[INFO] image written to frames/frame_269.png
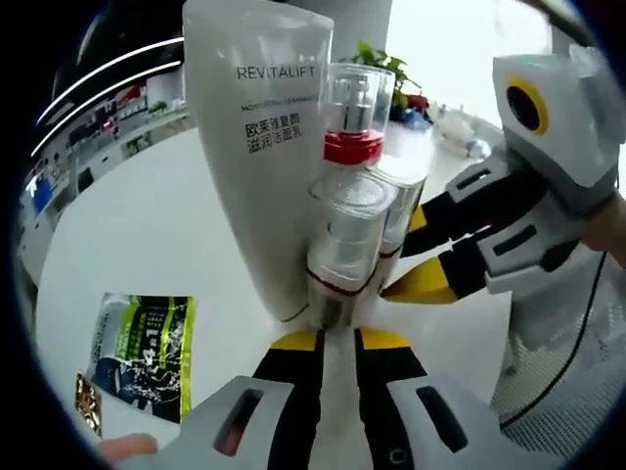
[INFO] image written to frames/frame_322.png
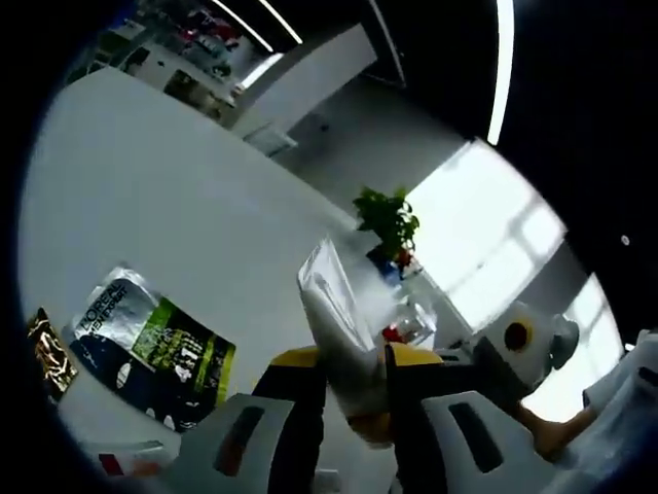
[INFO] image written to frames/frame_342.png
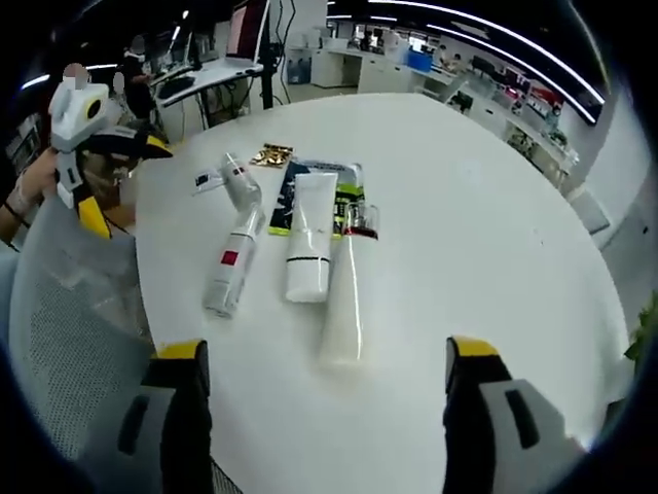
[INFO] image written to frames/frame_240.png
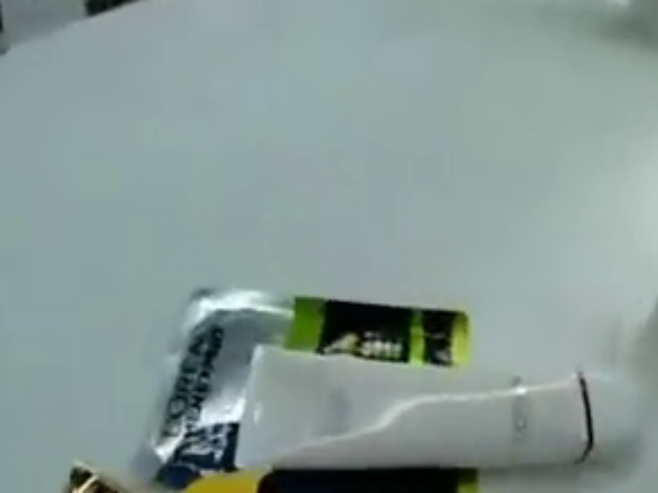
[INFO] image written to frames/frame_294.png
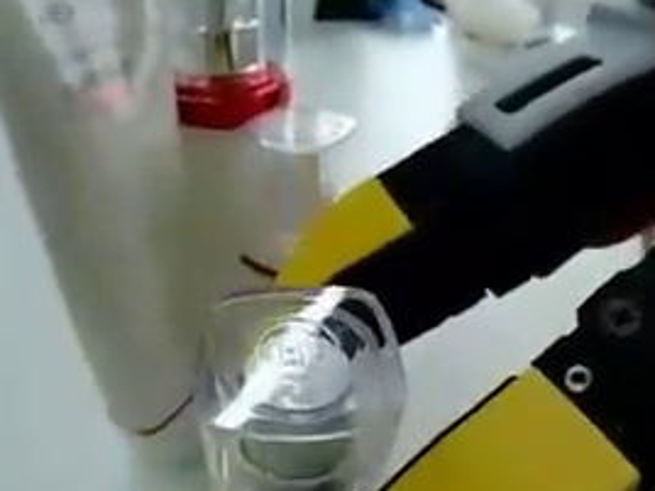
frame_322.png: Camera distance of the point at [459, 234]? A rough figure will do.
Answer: around 2268 millimetres
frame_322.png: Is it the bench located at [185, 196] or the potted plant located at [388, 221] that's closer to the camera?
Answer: the bench
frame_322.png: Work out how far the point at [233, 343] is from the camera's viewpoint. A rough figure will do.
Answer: around 198 millimetres
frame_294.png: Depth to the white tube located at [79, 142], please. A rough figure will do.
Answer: around 100 millimetres
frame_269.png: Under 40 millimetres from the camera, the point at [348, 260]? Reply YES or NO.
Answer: NO
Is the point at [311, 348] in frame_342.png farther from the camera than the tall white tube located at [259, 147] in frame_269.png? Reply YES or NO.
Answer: YES
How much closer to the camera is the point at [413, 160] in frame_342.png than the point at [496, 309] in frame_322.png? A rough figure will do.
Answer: 1612 millimetres
